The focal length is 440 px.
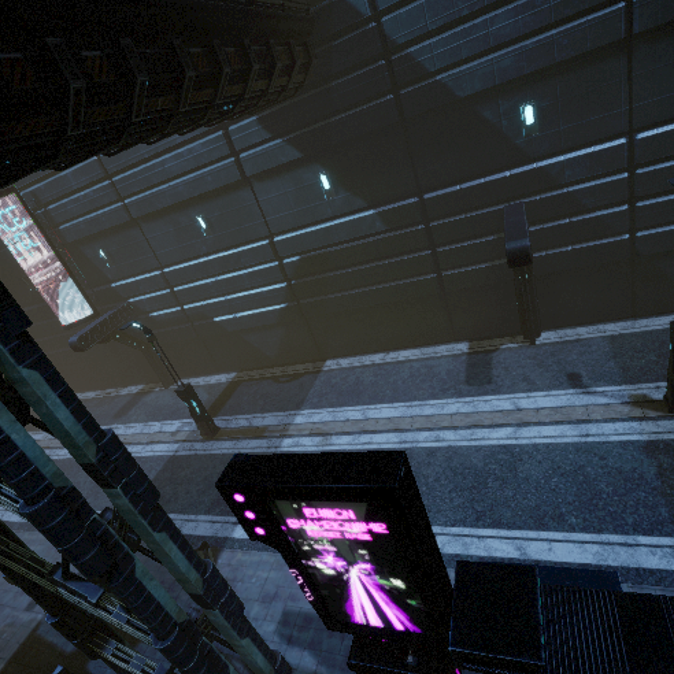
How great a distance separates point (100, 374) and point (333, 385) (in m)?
16.0

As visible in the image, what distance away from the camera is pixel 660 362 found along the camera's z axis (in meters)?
13.1

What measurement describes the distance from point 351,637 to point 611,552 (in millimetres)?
5653

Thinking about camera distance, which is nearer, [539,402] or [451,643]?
[451,643]

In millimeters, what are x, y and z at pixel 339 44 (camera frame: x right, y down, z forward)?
(31, -8643, 13529)

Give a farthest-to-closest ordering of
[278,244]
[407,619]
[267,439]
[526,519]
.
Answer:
[278,244], [267,439], [526,519], [407,619]

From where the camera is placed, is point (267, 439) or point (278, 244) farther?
point (278, 244)

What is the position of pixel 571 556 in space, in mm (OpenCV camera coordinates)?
(4883, 4604, 9017)

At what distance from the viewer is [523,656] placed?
4519 millimetres

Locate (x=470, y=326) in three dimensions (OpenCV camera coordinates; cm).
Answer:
(517, -35, 1725)

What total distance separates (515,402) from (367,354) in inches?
282

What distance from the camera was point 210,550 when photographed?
12309 mm

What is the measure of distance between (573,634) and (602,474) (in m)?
6.70

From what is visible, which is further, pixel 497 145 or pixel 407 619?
pixel 497 145

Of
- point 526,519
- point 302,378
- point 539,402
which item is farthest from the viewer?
point 302,378

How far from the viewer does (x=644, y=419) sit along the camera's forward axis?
11.5 metres

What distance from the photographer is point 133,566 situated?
584 centimetres

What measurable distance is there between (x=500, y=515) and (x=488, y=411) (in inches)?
154

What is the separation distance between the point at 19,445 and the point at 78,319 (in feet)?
64.5

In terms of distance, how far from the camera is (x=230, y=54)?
30.9ft

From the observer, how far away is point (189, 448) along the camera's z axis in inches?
685

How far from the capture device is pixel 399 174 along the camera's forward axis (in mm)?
15127

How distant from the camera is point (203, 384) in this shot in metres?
22.2
